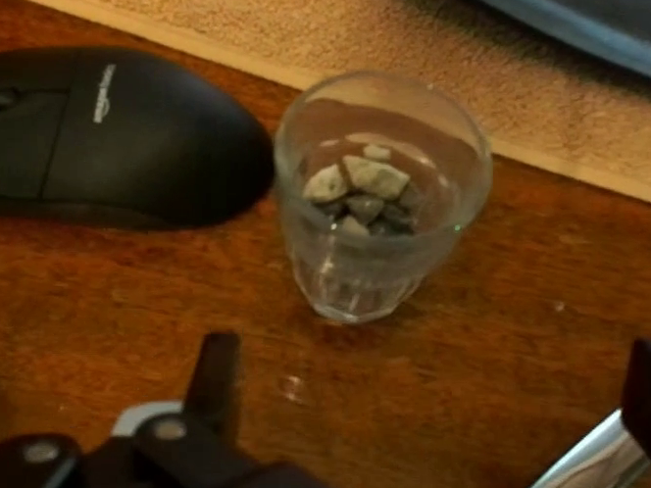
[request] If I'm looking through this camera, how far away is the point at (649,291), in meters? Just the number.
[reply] 0.233
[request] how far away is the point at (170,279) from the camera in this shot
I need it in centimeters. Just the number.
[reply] 21.8
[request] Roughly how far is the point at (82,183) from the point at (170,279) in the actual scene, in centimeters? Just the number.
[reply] 3.8
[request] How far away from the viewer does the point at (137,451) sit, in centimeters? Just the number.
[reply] 10.8
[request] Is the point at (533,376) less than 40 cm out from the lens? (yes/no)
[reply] yes
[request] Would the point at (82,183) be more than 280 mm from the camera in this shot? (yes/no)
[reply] no
